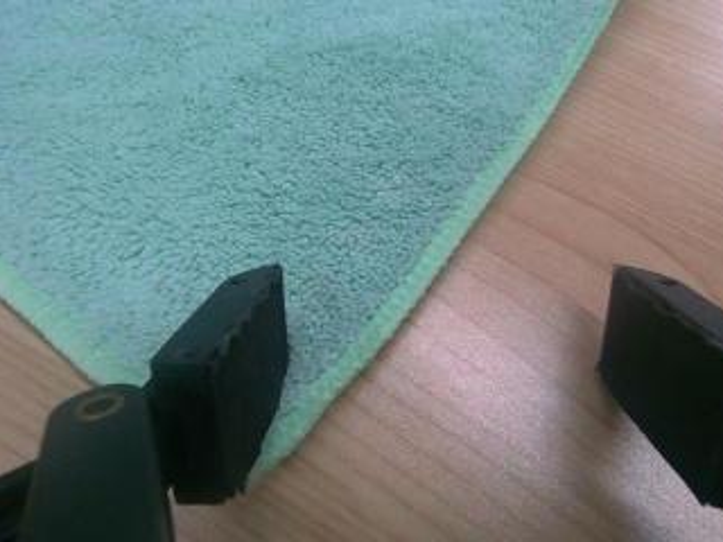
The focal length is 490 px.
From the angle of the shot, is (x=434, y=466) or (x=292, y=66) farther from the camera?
(x=292, y=66)

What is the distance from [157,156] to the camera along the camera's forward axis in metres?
0.129

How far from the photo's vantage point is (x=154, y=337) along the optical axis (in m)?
0.097

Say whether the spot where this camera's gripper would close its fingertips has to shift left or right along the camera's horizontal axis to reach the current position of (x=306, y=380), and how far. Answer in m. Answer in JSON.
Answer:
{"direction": "left", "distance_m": 0.029}

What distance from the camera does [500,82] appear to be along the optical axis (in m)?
0.126

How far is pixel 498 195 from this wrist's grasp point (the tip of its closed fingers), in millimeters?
31

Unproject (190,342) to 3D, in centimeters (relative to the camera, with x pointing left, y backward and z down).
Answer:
(2.3, -6.9, 1.0)

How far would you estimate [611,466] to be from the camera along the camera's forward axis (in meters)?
0.093

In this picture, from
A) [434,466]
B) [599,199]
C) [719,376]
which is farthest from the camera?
[599,199]

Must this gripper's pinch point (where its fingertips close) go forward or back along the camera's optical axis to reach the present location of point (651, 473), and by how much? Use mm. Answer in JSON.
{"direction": "back", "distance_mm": 19}

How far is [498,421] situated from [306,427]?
0.128 ft

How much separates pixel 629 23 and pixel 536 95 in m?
0.045

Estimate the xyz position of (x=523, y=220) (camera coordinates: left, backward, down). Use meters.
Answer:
(-0.040, -0.117, -0.012)

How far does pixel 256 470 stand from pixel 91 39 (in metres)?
0.135

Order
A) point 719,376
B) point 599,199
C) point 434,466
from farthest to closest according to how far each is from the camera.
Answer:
point 599,199
point 434,466
point 719,376

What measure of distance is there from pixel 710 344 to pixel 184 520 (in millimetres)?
91

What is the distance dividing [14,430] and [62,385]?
1.2cm

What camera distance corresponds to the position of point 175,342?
6.9 cm

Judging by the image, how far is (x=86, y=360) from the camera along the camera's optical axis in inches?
4.40

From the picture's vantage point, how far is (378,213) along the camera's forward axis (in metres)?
0.104

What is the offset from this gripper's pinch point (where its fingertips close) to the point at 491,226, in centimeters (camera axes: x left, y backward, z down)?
(-1.3, -0.6, -1.7)

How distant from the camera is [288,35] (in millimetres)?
140

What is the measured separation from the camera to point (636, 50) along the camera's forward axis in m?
0.138

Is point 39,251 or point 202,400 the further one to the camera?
point 39,251

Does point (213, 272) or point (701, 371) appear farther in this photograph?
point (213, 272)

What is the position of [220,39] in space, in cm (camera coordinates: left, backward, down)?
(4.1, -14.8, -6.8)
